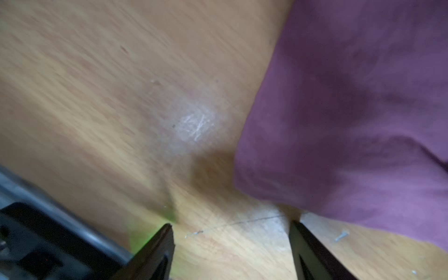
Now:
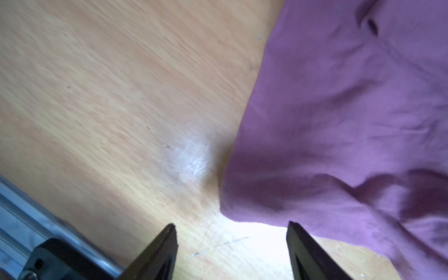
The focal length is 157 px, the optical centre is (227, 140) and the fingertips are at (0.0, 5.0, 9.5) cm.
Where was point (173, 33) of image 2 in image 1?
out of view
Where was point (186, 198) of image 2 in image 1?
[186, 162]
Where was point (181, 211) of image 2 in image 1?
[179, 179]
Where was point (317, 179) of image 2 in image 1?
[396, 144]
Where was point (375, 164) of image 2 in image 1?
out of view
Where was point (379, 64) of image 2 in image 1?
out of view
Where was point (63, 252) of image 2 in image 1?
[32, 219]
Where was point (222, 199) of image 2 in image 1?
[239, 166]
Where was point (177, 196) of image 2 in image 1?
[174, 159]
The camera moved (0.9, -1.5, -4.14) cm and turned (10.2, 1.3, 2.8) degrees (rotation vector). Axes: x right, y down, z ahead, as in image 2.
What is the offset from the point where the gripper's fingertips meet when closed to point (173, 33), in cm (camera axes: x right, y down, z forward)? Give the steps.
Same point in image 1: out of view, so can't triangulate
Estimated depth: about 10.6 cm
Right of the camera: about -3.6 cm
Down from the camera: about -6.8 cm
From the fingertips = (right, down, depth) - fingertips = (-3.6, -6.8, 10.6) - (0.0, 5.0, 9.5) = (-3.6, -11.8, 1.1) cm
Between the fingers? no
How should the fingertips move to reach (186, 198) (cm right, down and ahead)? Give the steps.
Same point in image 1: (186, 162)
Lens distortion: small
Corrected for the turn = (186, 162) rotated by (-10.2, -1.3, -2.8) degrees = (182, 194)
Parallax in x = 182 - 186 = -4 px, too small to triangulate
Estimated depth: about 12.6 cm
Right of the camera: about -3.3 cm
Down from the camera: about 4.3 cm
From the fingertips = (right, down, depth) - fingertips = (-3.3, 4.3, 12.6) - (0.0, 5.0, 9.5) = (-3.3, -0.7, 3.1) cm
Between the fingers? no
